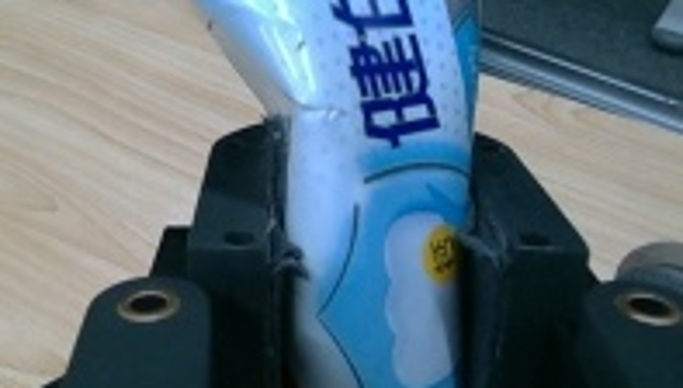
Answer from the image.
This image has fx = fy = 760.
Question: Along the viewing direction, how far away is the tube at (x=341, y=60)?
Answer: 0.085 meters

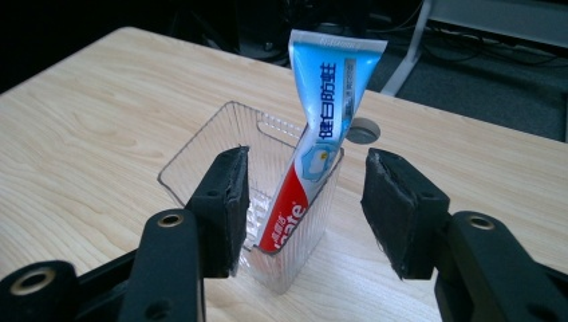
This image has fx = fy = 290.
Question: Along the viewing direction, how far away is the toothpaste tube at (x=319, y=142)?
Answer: 0.168 meters

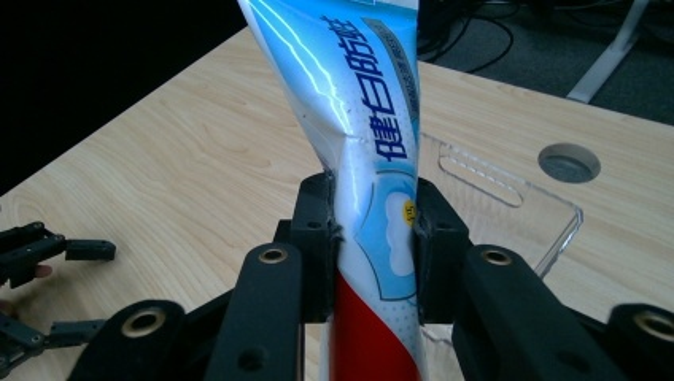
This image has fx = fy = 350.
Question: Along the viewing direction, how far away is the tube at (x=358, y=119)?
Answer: 0.086 meters

